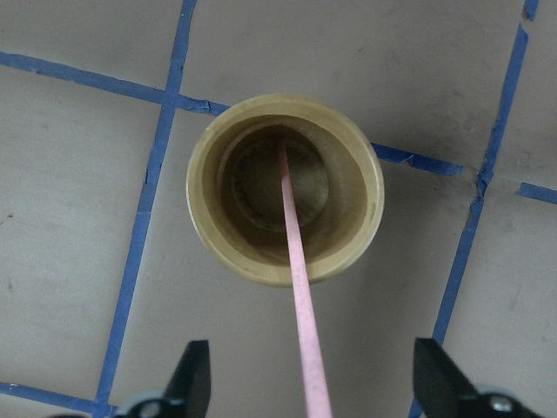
[request] Of the surface at column 139, row 383 and the surface at column 414, row 381, which sits deeper in the scene?
[reply] I'd go with the surface at column 139, row 383.
[request] Of the surface at column 387, row 373 and the surface at column 336, row 185, which sits deeper in the scene?
[reply] I'd go with the surface at column 387, row 373.
[request] How much distance separates the camera from the surface at column 39, row 393?
[reply] Roughly 12 in.
[request] How far from the camera would you say the surface at column 507, row 259 is?
[reply] About 12 in from the camera.
[request] If I'm looking through this camera, how far away is the surface at column 478, row 298?
[reply] The surface at column 478, row 298 sits about 12 in away.
